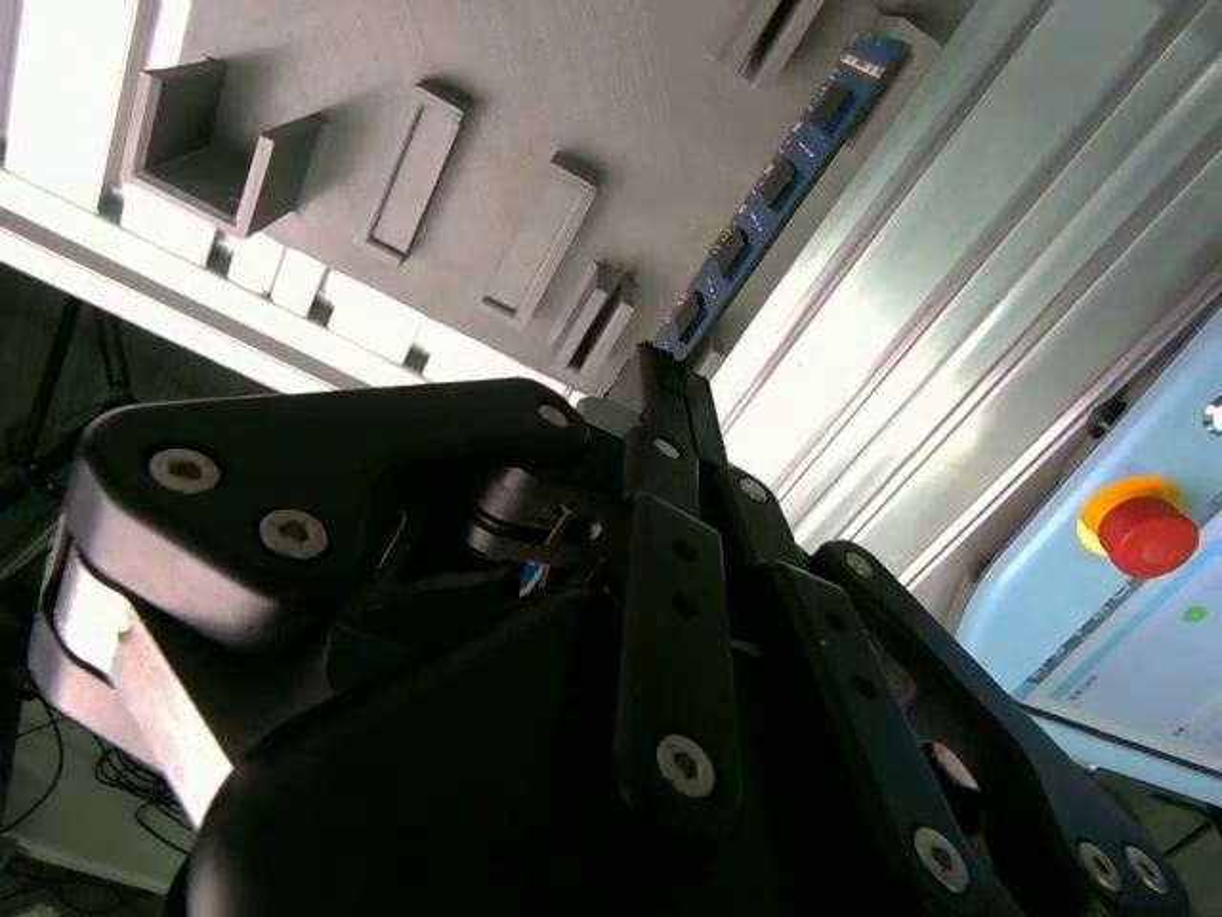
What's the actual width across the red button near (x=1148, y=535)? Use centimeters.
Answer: 2.8 cm.
